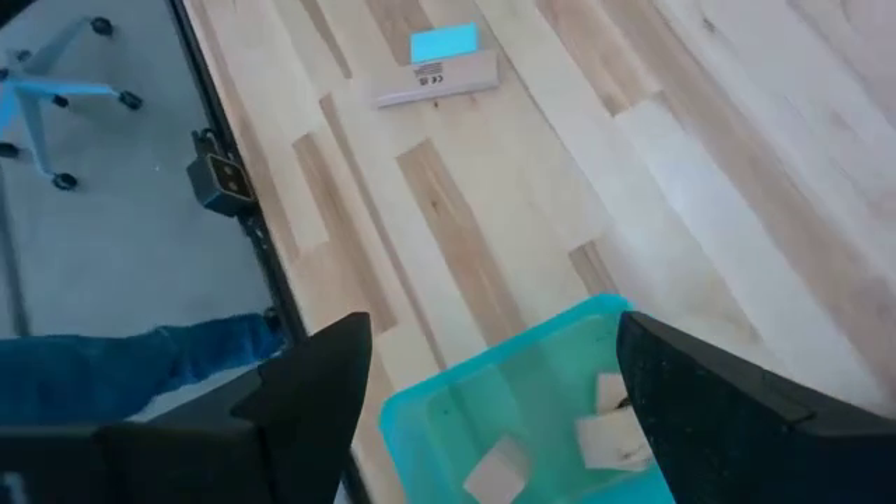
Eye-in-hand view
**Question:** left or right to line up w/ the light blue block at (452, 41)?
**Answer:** left

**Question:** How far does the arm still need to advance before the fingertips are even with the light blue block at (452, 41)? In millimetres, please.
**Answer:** 357 millimetres

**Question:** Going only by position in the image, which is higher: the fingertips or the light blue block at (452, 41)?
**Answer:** the light blue block at (452, 41)

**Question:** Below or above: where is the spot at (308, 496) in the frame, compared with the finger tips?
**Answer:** below

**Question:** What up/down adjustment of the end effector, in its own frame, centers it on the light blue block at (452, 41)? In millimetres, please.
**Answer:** 93 millimetres up

